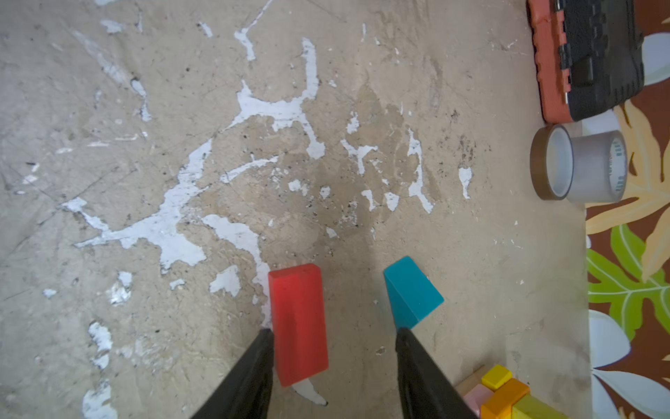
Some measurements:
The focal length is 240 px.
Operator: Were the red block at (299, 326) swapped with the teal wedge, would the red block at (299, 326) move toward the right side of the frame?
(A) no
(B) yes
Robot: B
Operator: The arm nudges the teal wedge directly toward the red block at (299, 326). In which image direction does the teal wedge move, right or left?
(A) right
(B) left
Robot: B
